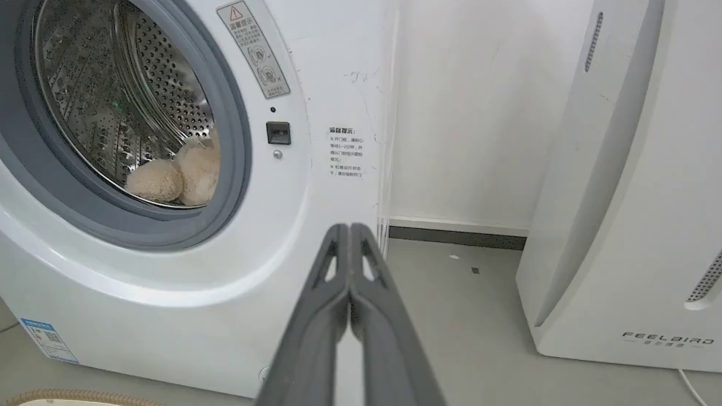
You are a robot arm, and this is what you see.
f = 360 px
camera depth of the spot at pixel (138, 209) = 51.1cm.
viewer distance to the toy = 53.9cm.
